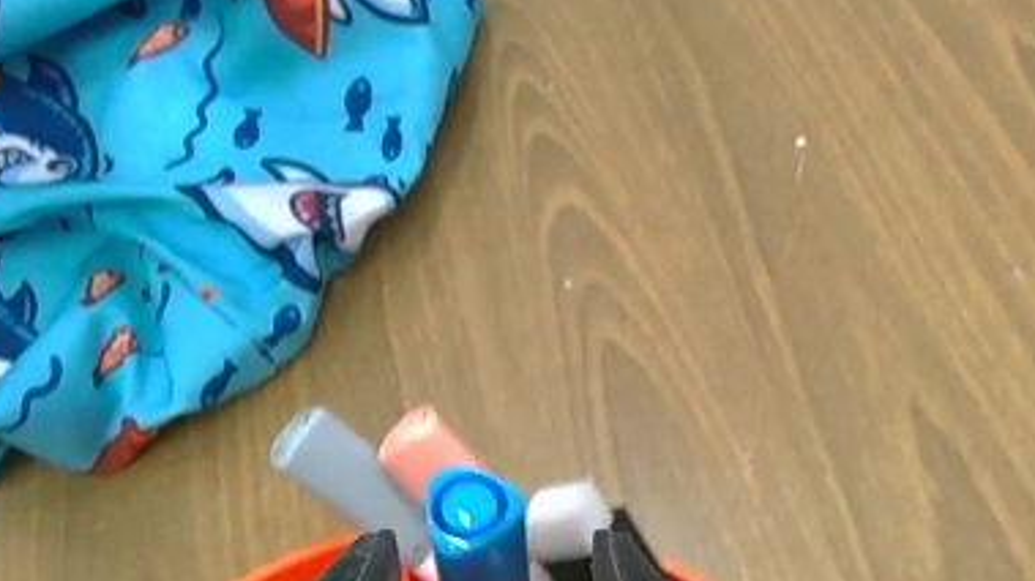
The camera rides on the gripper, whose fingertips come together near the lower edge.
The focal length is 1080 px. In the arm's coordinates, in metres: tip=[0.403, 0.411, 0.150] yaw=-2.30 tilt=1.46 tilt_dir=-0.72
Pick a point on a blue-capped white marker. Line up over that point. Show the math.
Blue-capped white marker: at (479, 549)
Where the gripper would land: (493, 559)
Gap right in the picture ≈ 0.001 m
Gap up in the picture ≈ -0.007 m
Picture right, in the arm's axes = (cos(yaw), sin(yaw)) = (cos(-2.30), sin(-2.30)) = (-0.666, -0.746)
Picture up, in the arm's axes = (-sin(yaw), cos(yaw)) = (0.746, -0.666)
Move = gap right * picture right + gap up * picture up = 0.001 * (-0.666, -0.746) + (-0.007) * (0.746, -0.666) = (-0.006, 0.004) m
Target = tip + move = (0.403, 0.411) + (-0.006, 0.004) = (0.397, 0.415) m
Distance to move = sqrt((-0.006)^2 + 0.004^2) = 0.007 m
Lined up to begin with (within 0.02 m)? 0.007 < 0.02, so yes
